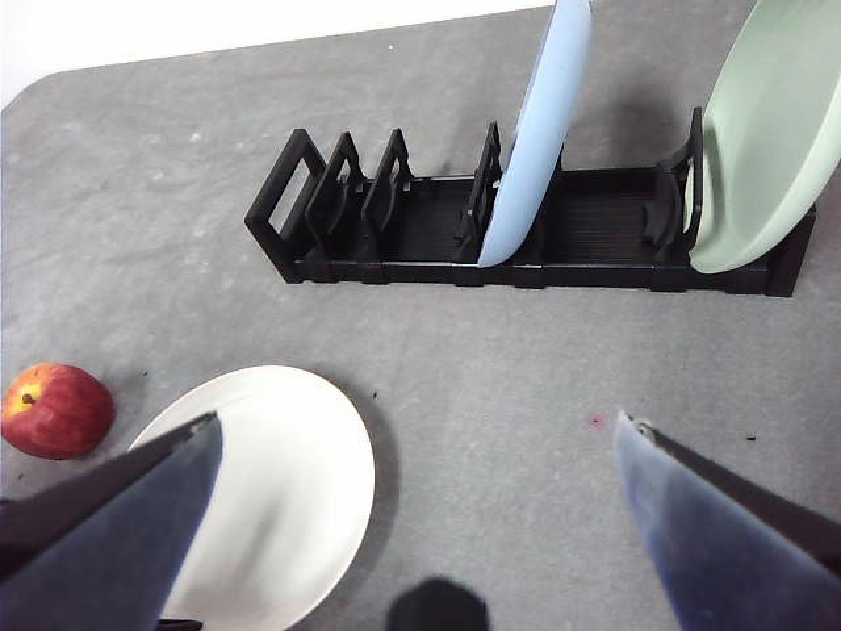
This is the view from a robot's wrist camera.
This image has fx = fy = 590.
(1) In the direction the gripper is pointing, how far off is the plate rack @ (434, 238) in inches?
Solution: 15.0
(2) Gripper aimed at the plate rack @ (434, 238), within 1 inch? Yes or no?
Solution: No.
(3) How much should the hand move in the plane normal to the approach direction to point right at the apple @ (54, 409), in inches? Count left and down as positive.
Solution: (10.7, 5.9)
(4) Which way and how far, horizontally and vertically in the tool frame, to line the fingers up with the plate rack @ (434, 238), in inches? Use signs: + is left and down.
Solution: (-0.2, 2.0)
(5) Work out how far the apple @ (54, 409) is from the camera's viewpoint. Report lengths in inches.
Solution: 17.0
